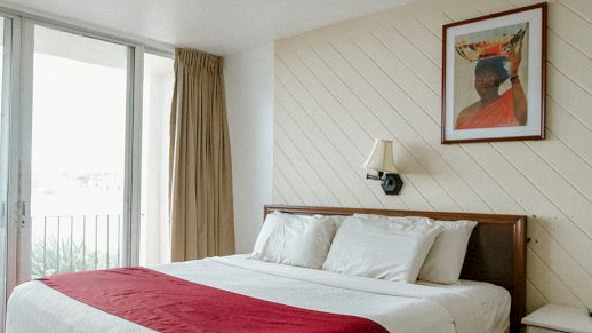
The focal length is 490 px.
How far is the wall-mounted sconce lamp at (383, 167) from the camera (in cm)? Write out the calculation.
Endpoints: (376, 139), (391, 195)
True size ~ 39.2 cm
Apparent size = sqrt((391 - 376)**2 + (195 - 139)**2) = 58 px
Distance = focal length * true size / apparent size = 490 * 39.2 / 58 = 331.2 cm
